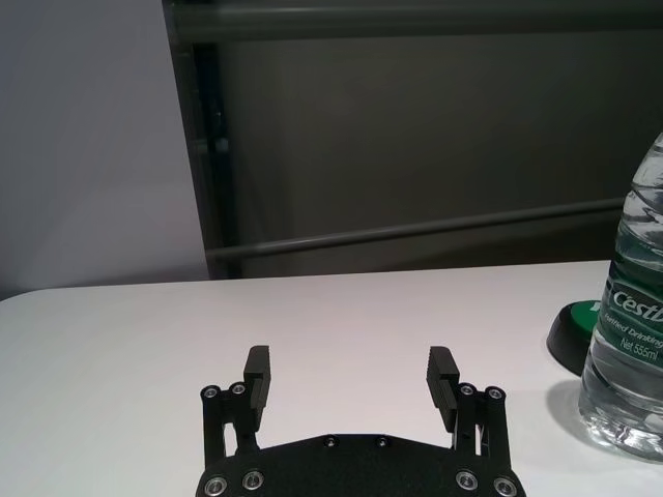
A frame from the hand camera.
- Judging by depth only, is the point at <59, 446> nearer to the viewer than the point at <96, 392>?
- Yes
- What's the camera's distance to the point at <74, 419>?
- Its depth is about 288 mm.
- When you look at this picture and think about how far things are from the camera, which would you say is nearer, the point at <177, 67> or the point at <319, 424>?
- That would be the point at <319, 424>.
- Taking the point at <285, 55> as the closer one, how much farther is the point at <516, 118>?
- by 125 mm
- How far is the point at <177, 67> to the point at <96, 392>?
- Around 334 mm.
